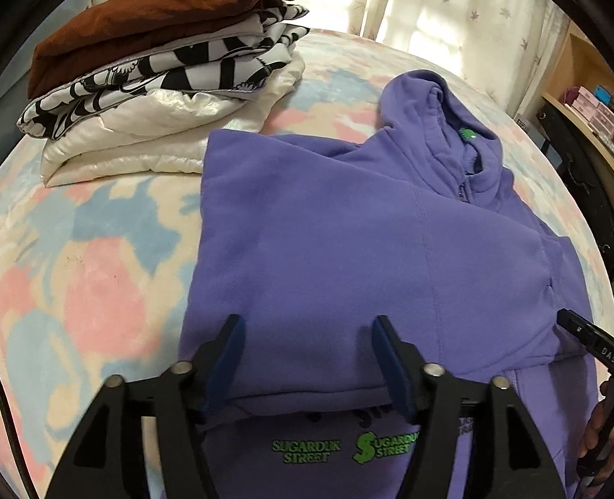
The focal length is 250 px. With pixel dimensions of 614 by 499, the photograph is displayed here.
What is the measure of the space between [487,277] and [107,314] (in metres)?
0.268

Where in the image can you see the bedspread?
(85, 246)

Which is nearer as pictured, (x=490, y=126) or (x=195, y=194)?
(x=195, y=194)

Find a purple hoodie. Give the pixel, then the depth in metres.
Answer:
(347, 246), 0.144 metres

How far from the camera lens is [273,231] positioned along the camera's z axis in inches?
5.62

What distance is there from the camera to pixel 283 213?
15.0cm

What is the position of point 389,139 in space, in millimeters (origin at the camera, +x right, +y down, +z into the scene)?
(83, -112, 225)

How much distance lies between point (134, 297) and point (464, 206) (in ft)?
0.856

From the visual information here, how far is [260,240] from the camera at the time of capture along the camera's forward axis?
139 mm

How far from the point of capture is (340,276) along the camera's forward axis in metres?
0.133

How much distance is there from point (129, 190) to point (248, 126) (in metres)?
0.121

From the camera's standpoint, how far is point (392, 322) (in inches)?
4.80

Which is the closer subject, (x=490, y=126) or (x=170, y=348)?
(x=170, y=348)

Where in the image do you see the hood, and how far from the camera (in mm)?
[439,106], 307 mm

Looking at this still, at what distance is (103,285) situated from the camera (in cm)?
12.8

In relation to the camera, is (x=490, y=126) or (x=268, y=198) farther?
(x=490, y=126)

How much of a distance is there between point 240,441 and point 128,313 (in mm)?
101

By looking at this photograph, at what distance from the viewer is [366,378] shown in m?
0.106

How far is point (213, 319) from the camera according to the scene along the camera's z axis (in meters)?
0.111

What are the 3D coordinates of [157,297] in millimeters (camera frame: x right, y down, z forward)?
(-93, 29, 133)
